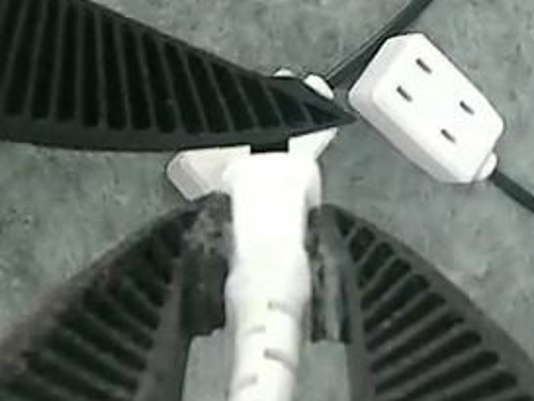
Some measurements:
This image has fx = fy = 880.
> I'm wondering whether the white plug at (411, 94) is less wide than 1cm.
no
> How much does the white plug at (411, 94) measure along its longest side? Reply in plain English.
Tip to tip, the white plug at (411, 94) measures about 5.7cm.
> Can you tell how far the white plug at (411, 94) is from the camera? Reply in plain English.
The distance from the camera to the white plug at (411, 94) comes out to 28.5cm.
